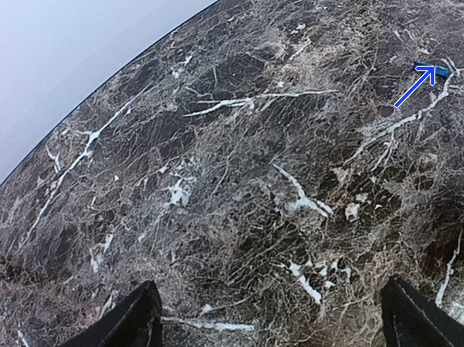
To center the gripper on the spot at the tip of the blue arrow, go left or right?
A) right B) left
A

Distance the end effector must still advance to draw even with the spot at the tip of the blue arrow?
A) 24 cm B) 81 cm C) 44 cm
A

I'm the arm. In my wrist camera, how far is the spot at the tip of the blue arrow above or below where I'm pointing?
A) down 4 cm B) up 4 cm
B

